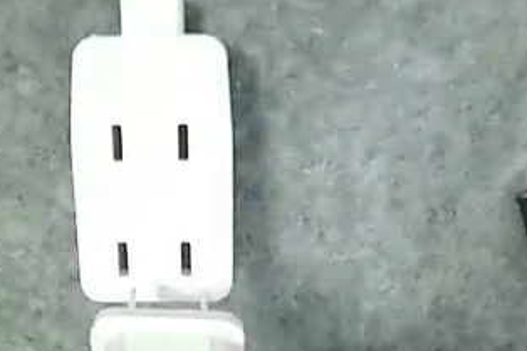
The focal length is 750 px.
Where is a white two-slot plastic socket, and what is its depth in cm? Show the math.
Location: (148, 115)
Edges: (73, 147), (232, 147)
Apparent size = 232 - 73 = 159 px
Physical size ≈ 2.9 cm
Depth = focal length × physical size / apparent size = 750 × 2.9 / 159 = 13.7 cm
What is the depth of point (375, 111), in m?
0.154
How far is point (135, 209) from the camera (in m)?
0.141
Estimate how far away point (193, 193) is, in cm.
14.0
